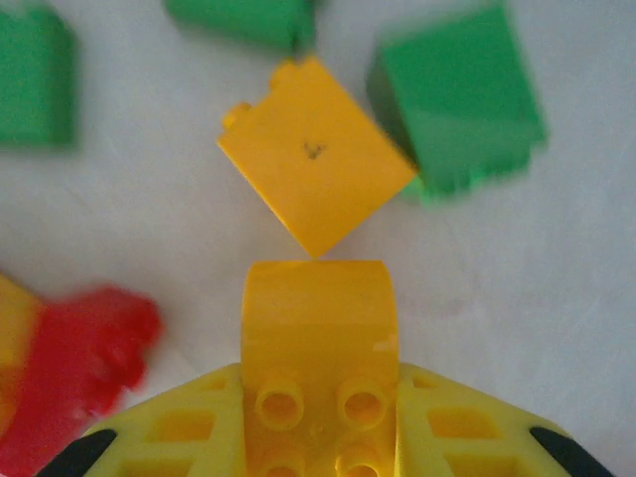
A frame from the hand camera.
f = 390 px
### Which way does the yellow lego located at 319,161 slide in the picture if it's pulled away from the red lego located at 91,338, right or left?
Right

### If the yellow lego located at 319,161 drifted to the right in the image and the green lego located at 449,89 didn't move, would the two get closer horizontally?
Yes

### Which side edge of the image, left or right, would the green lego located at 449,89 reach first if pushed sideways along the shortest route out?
Right

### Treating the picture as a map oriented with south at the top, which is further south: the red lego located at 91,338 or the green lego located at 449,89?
The green lego

